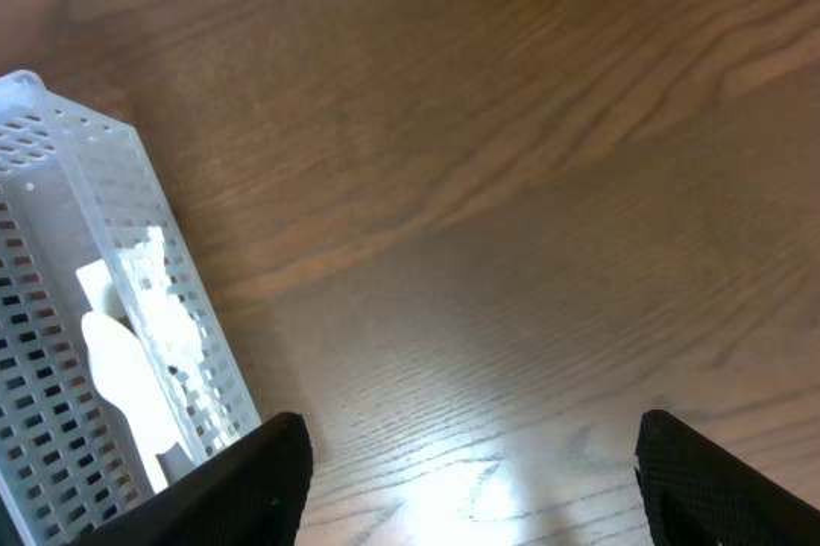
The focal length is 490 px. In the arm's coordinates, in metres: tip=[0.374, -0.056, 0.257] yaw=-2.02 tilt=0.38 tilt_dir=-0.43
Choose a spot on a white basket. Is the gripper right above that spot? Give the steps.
White basket: at (69, 156)
Spot straight below the gripper: (469, 299)
Gap right in the picture ≈ -0.226 m
Gap up in the picture ≈ 0.087 m
Picture right, in the arm's axes = (cos(yaw), sin(yaw)) = (cos(-2.02), sin(-2.02)) = (-0.434, -0.901)
Picture up, in the arm's axes = (-sin(yaw), cos(yaw)) = (0.901, -0.434)
Move = gap right · picture right + gap up · picture up = -0.226 · (-0.434, -0.901) + 0.087 · (0.901, -0.434) = (0.176, 0.166) m
Goal = tip + move = (0.374, -0.056) + (0.176, 0.166) = (0.550, 0.110) m
Distance to move = √(0.176² + 0.166²) = 0.242 m
Lined up (within 0.02 m)? 0.242 ≥ 0.02, so no
